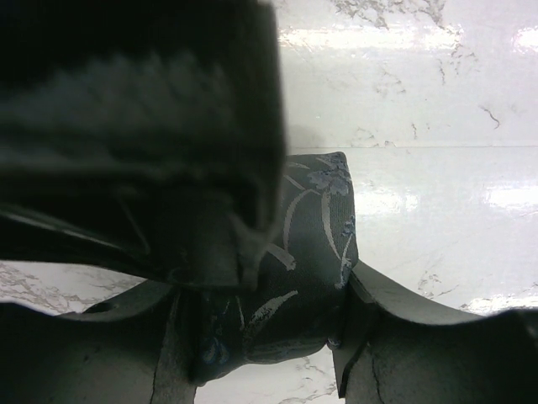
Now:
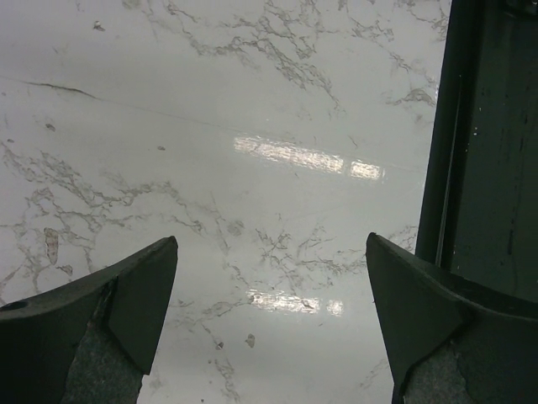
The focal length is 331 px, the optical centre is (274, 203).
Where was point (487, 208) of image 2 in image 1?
out of view
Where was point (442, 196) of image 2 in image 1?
out of view
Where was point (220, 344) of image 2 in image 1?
out of view
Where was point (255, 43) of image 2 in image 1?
out of view
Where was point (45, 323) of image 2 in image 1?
on the gripper
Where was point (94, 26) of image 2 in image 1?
out of view
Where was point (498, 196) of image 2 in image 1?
out of view
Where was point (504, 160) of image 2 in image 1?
out of view
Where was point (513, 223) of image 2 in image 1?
out of view
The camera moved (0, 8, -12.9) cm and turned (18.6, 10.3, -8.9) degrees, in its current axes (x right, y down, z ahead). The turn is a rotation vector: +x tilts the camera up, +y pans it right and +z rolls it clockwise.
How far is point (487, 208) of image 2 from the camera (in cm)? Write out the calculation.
Match in image 1: out of view, so can't triangulate
Depth by eye ~ 32.1 cm
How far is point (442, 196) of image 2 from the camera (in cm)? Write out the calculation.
Match in image 1: out of view, so can't triangulate
Depth by eye ~ 31.9 cm
